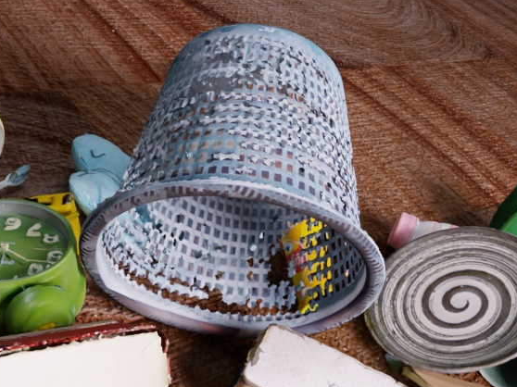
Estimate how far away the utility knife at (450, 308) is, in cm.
83.8
